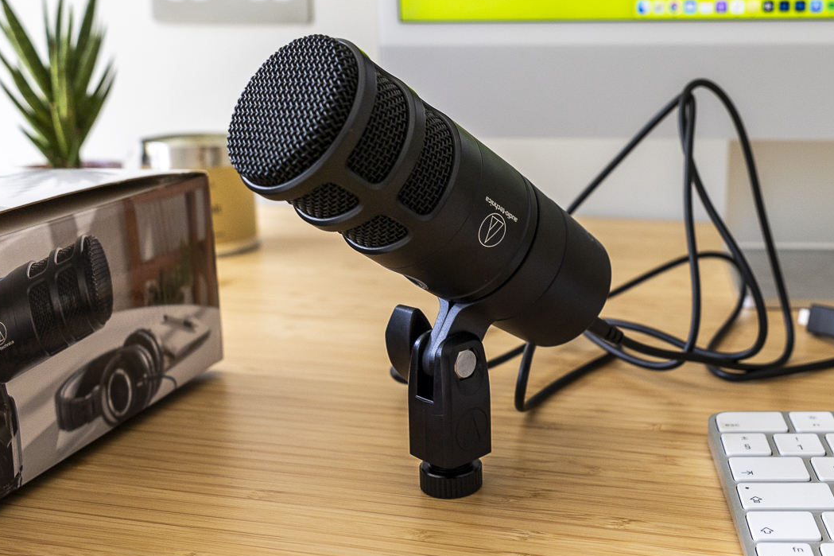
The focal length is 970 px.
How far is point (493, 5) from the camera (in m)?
0.491
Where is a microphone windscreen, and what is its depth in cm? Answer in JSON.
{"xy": [293, 110], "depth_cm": 27.2}
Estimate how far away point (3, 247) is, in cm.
31.0
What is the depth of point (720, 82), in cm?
48.5
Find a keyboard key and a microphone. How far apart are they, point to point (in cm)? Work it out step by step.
Keyboard key: pixel (786, 497), depth ~ 30.0 cm
Microphone: pixel (420, 233), depth ~ 29.7 cm
Offset across the image ~ 13.9 cm
Depth offset = 30.0 - 29.7 = 0.3 cm
Total distance = sqrt(offset across the image**2 + depth offset**2) = sqrt(13.9**2 + 0.3**2) = 13.9 cm
